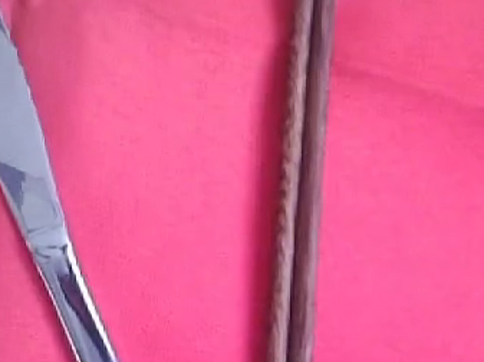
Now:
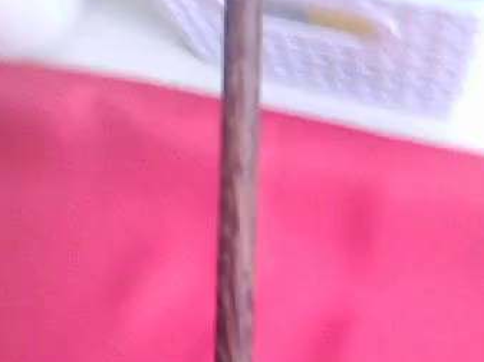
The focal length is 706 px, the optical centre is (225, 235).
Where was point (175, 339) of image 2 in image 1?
out of view
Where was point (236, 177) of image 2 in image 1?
moved
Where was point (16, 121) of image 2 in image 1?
out of view
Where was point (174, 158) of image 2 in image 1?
out of view
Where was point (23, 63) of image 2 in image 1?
out of view
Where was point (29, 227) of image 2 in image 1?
out of view
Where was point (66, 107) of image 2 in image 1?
out of view
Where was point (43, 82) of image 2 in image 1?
out of view
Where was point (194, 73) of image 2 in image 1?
out of view
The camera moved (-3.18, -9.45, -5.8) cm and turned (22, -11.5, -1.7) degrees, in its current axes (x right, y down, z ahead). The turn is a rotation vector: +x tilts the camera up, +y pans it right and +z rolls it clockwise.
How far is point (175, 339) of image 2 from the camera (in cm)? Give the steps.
Same point in image 1: out of view, so can't triangulate
Estimated depth ≈ 27.7 cm
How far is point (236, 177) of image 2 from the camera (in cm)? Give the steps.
Same point in image 1: it moved, so can't triangulate
Estimated depth ≈ 10.2 cm
